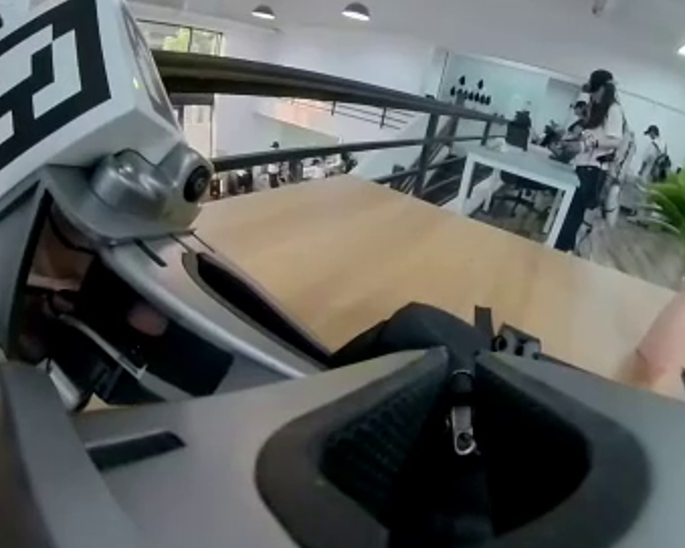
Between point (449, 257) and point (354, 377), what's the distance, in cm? 46.2 cm
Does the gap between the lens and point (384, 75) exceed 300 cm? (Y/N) Y
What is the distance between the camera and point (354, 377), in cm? 9.6 cm
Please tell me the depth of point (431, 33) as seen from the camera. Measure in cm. 415.2 cm
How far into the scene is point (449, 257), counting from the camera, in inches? 20.4 in
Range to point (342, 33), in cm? 473.1 cm
